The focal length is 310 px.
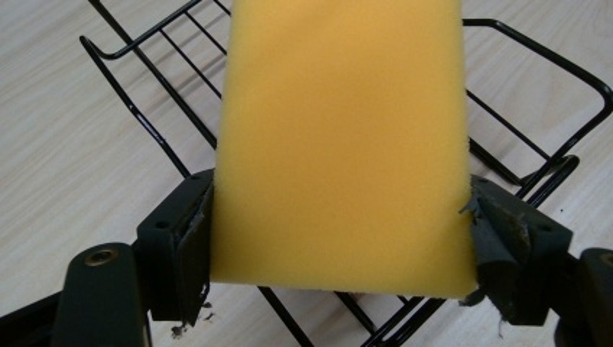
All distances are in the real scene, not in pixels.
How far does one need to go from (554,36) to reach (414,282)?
0.207 metres

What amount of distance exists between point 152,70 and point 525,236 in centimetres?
22.0

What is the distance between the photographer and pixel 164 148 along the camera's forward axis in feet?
0.474

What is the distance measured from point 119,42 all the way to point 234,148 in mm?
203

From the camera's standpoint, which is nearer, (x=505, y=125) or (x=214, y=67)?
(x=505, y=125)

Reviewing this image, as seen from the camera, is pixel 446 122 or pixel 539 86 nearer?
pixel 446 122

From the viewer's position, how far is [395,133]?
0.269 feet

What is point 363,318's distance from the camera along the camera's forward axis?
0.492 ft

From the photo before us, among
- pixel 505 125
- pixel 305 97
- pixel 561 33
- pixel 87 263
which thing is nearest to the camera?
pixel 87 263

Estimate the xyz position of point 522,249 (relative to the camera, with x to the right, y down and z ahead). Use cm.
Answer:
(4.7, 1.7, 6.7)

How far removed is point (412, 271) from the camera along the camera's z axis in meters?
0.079

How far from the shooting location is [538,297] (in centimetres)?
6.8

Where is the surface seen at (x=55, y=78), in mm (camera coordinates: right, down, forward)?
(-177, -67, 220)

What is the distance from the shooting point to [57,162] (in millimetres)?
196

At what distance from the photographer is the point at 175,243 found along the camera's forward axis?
0.066 meters

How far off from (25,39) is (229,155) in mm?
261

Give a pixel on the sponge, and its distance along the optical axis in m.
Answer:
[340, 145], 0.082 m

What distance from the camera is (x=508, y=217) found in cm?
7.1
